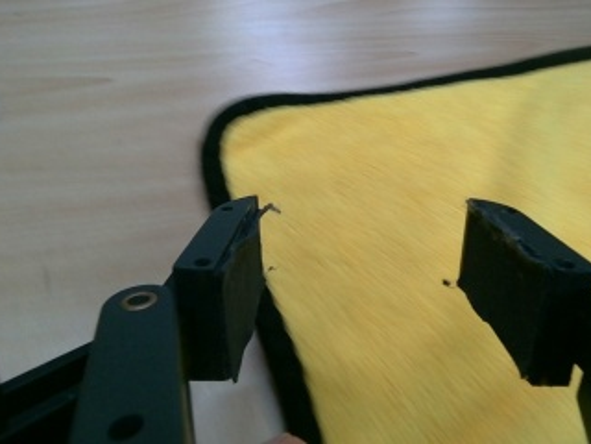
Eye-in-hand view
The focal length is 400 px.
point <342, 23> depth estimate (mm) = 265
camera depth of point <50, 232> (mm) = 157
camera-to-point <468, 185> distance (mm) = 187
